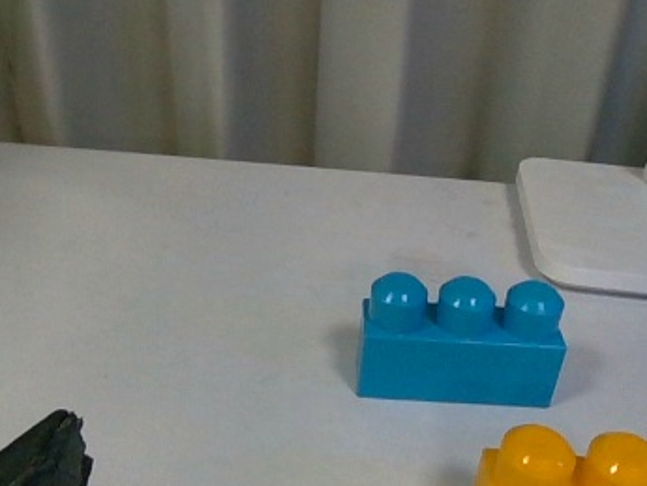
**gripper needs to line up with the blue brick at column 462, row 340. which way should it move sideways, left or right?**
right

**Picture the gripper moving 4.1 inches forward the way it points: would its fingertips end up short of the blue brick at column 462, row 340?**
yes

